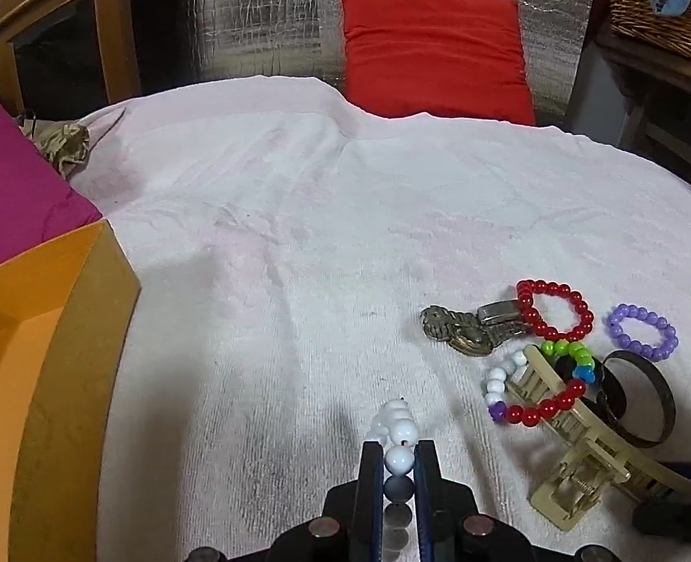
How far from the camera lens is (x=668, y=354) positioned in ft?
0.627

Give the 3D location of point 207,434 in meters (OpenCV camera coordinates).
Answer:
(-0.073, 0.075, 0.177)

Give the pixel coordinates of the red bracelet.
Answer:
(556, 309)

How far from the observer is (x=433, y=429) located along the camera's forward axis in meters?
0.175

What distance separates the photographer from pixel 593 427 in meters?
0.141

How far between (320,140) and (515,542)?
48.4cm

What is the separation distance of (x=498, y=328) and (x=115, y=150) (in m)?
0.563

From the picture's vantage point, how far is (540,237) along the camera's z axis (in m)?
0.290

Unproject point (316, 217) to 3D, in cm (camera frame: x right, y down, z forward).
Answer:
(-2.5, -5.5, 32.7)

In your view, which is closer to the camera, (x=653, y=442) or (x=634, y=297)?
(x=653, y=442)

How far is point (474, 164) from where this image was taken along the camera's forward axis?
424 millimetres

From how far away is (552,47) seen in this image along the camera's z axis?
2.529 feet

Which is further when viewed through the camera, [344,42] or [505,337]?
[344,42]

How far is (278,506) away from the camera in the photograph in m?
0.148

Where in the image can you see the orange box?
[4,425]

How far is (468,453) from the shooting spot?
16.3 centimetres

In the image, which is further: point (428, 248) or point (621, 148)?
point (621, 148)

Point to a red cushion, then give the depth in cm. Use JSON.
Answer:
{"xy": [437, 49], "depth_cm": 69.2}

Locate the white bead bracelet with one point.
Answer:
[397, 425]

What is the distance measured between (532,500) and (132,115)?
67.7 cm

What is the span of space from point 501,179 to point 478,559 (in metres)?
0.399

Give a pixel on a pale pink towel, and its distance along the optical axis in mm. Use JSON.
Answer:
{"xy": [299, 249], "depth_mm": 290}
